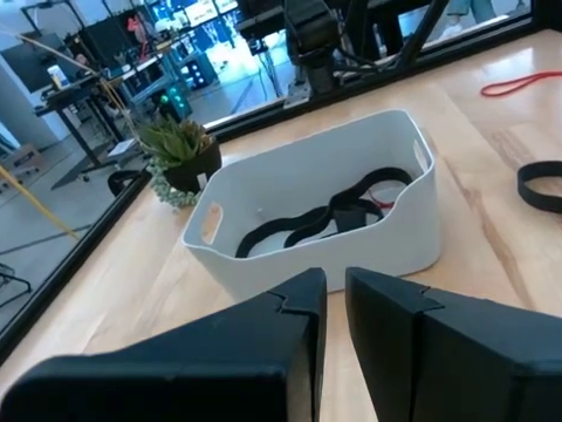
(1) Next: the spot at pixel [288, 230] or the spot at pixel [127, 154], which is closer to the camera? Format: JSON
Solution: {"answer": "spot at pixel [288, 230]"}
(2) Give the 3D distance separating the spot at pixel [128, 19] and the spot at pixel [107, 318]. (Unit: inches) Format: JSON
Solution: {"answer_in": 185.5}
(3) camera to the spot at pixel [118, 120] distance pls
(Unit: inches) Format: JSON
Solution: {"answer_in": 164.9}
